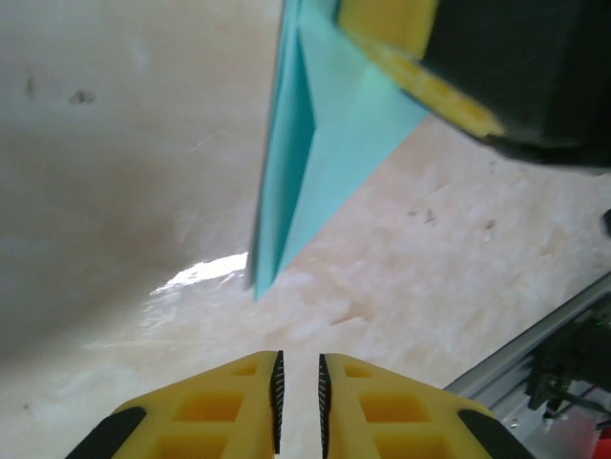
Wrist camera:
1. Along the viewing direction, how far away is pixel (120, 209)? Tell me briefly.
Maybe 0.100 metres.
2. What's the spatial distance between pixel (480, 192) and pixel (414, 208)? Answer in a sentence.
I'd say 0.058 metres.
3. Roughly how far is pixel (312, 157) from pixel (110, 36) in the actual scene? Tell me briefly.
roughly 0.069 metres
4. Length of the straight line joining pixel (120, 209) and pixel (151, 403)? Tell me briefly.
approx 0.054 metres
